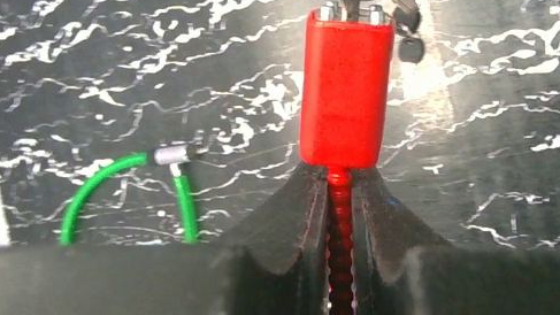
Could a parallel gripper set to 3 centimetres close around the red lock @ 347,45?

Yes.

